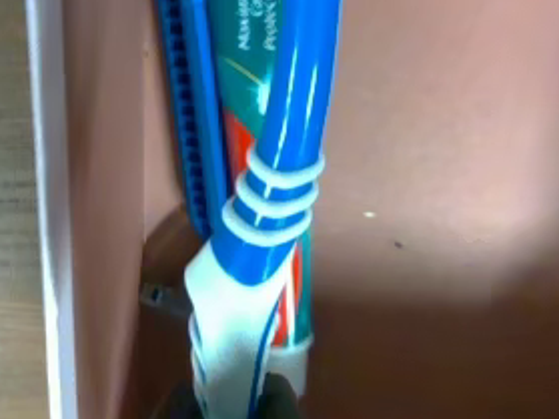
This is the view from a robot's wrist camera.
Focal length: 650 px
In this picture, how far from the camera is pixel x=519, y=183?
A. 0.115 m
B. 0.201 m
B.
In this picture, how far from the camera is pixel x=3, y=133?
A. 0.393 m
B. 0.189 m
B.
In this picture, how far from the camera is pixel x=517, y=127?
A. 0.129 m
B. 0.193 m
B.
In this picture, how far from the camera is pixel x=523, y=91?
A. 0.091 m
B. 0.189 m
B.
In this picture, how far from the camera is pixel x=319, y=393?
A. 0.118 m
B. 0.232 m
B.
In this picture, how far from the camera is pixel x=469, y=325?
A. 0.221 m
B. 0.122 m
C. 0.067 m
A.
